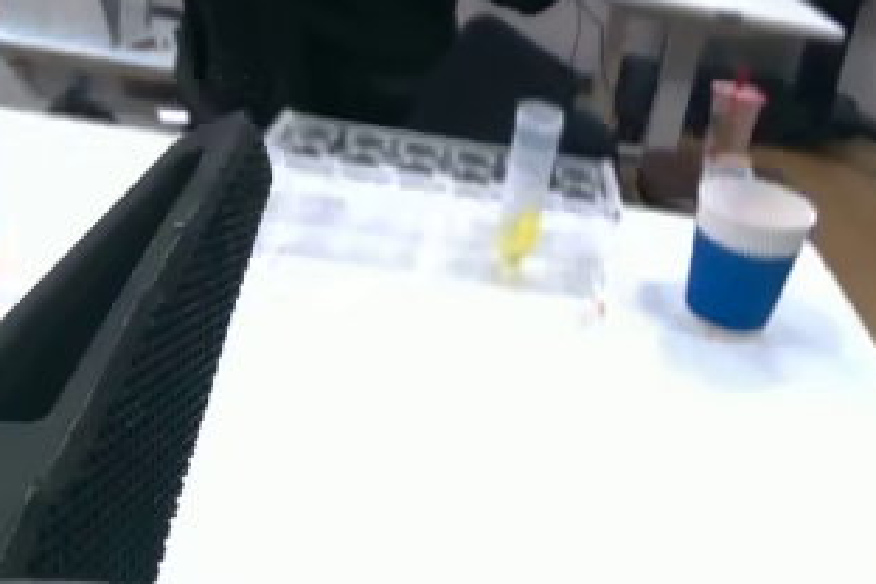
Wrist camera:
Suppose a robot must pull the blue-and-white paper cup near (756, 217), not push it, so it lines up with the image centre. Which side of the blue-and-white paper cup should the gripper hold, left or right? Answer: left
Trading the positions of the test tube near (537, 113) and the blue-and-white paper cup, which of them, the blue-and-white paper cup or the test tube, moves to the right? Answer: the test tube
